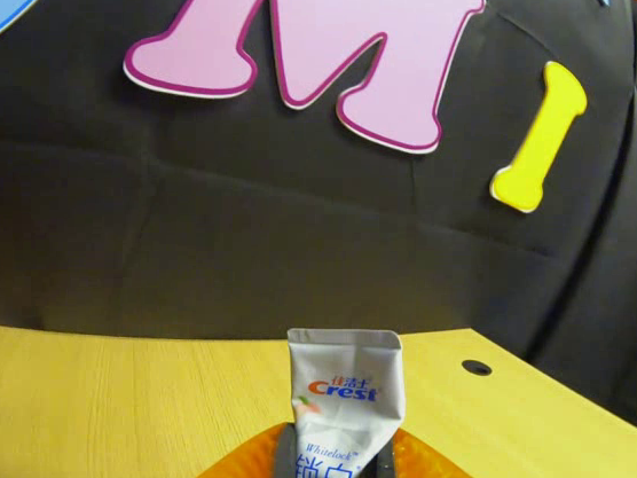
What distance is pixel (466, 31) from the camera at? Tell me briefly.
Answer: The depth at pixel (466, 31) is 15.0 inches.
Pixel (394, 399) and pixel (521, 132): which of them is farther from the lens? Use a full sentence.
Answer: Seen from the camera, of pixel (394, 399) and pixel (521, 132) the further one is pixel (521, 132).
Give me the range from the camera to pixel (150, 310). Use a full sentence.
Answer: The estimated depth of pixel (150, 310) from the camera is 15.4 inches.
